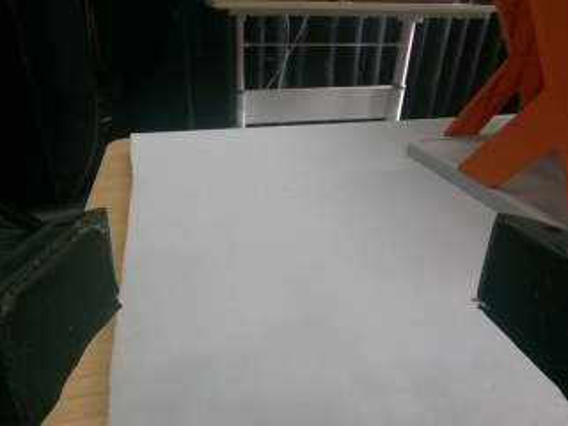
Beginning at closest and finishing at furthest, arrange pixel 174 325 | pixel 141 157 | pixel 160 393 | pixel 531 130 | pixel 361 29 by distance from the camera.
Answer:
pixel 160 393 → pixel 174 325 → pixel 531 130 → pixel 141 157 → pixel 361 29

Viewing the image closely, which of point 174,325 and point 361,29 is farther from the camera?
point 361,29

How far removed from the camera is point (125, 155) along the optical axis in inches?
16.06

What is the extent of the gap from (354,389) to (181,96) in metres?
1.613

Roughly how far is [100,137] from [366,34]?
1.218 metres

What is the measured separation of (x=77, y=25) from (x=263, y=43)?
707mm

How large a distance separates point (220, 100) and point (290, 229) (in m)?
1.502

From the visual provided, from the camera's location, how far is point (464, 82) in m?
2.034

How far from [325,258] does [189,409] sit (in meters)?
0.115

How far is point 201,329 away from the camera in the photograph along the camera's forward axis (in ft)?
0.574

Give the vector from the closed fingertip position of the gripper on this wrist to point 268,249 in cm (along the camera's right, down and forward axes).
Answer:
(-1.2, 1.4, 11.9)

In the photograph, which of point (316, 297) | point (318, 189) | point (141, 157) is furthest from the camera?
point (141, 157)

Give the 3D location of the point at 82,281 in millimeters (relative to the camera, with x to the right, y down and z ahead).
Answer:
(-41, 14, 75)

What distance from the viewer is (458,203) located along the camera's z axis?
0.971ft

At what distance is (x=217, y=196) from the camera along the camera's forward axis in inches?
11.52

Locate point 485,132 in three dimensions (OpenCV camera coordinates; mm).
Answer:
(215, -87, 424)

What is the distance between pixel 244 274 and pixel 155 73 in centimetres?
152.9

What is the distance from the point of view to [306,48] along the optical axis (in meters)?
1.668

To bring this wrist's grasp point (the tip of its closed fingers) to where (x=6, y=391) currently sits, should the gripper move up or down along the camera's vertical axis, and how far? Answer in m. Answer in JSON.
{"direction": "down", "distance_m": 0.019}

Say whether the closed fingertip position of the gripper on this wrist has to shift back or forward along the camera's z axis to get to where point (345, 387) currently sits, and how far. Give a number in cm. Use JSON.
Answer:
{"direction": "forward", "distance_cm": 3.8}

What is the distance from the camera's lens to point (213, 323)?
0.584 ft

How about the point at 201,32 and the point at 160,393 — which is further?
the point at 201,32

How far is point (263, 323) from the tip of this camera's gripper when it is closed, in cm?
8.0

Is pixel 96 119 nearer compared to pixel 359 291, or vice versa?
pixel 359 291

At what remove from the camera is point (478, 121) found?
1.338 ft

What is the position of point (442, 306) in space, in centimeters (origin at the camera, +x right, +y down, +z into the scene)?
(7.9, 4.6, 19.6)

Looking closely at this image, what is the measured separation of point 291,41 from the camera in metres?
1.628
